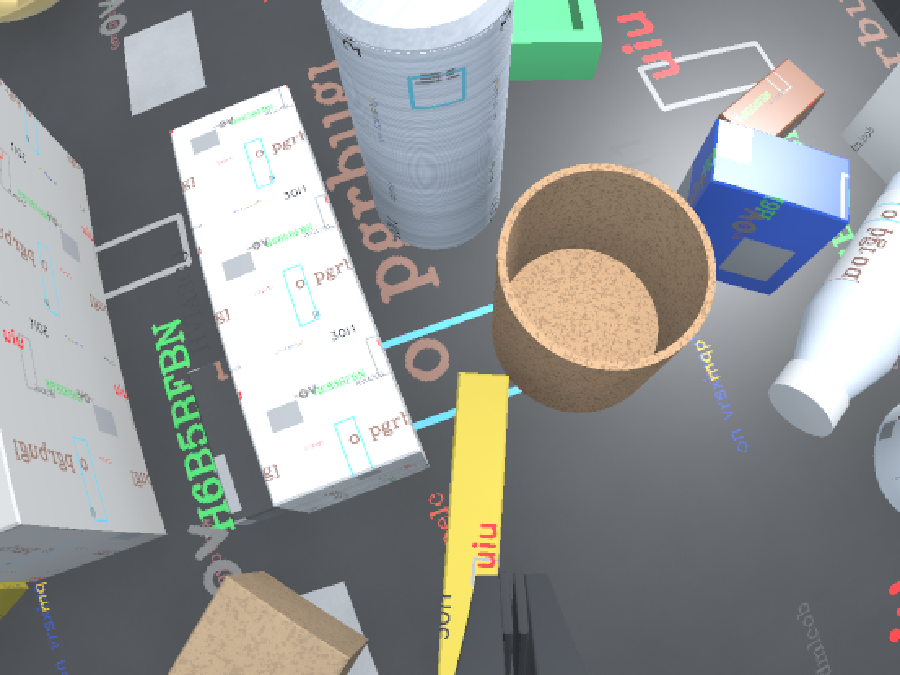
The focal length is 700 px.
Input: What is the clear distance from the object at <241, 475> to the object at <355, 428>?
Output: 0.2 inches.
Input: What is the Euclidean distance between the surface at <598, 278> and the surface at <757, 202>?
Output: 3.1 inches.
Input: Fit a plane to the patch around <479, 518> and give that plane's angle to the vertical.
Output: 90°.
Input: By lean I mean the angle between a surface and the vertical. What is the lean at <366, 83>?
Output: 0°.
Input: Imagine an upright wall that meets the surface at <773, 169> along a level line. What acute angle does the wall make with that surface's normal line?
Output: 0°.
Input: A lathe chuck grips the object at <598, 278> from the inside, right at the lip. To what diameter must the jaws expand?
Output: 2.5 inches.
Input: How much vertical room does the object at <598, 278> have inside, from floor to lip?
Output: 2.5 inches.
